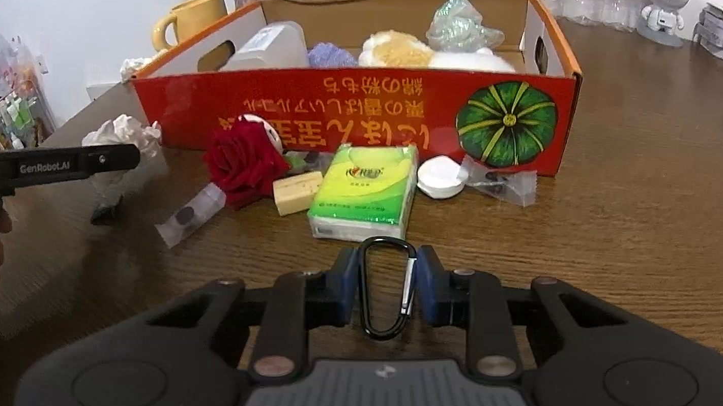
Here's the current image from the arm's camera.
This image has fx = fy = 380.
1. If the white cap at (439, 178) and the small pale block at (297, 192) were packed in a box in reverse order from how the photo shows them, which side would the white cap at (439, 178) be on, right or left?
left
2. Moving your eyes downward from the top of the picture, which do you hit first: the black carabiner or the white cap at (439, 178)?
the white cap
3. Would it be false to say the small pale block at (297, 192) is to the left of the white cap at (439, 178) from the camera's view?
no
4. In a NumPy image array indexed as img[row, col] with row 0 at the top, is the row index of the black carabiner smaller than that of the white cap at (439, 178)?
no
